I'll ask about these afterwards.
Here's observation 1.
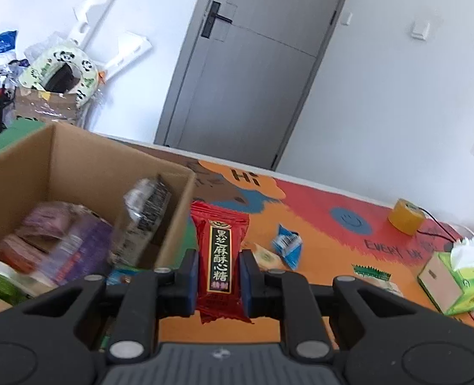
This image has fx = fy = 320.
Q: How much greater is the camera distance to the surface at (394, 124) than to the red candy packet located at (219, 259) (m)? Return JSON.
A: {"value_m": 1.08}
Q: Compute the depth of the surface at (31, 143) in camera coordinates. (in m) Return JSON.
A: {"value_m": 0.24}
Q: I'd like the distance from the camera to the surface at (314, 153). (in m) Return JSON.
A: {"value_m": 1.82}
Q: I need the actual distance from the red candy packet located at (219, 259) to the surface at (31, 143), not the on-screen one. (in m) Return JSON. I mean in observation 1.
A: {"value_m": 0.21}
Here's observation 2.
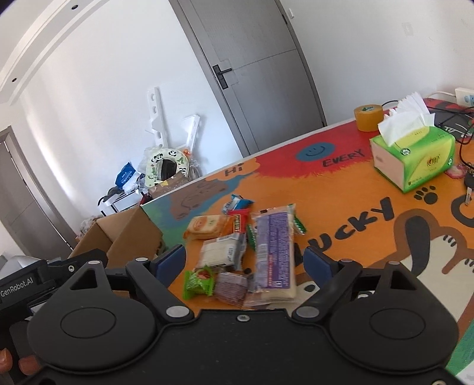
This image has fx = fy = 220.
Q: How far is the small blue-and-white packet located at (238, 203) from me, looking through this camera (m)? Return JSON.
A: {"value_m": 0.39}
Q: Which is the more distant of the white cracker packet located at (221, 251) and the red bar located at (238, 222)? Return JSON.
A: {"value": "red bar"}
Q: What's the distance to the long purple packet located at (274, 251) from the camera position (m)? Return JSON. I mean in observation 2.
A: {"value_m": 0.24}
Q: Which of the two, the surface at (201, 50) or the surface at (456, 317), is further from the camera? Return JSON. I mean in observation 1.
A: {"value": "surface at (201, 50)"}
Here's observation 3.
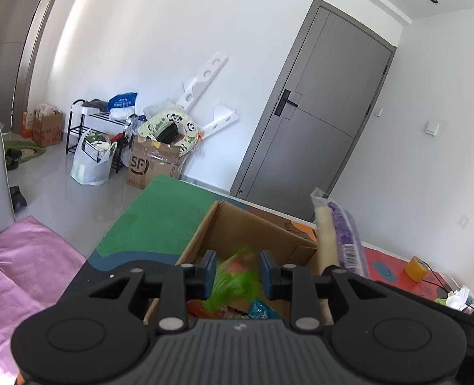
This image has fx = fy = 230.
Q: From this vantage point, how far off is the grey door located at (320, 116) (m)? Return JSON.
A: {"value_m": 1.80}
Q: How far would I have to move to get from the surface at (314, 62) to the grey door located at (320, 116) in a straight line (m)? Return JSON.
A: {"value_m": 0.46}
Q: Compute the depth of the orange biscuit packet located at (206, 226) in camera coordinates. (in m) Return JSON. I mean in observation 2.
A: {"value_m": 0.36}
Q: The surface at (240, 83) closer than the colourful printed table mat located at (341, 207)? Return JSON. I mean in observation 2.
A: {"value": false}
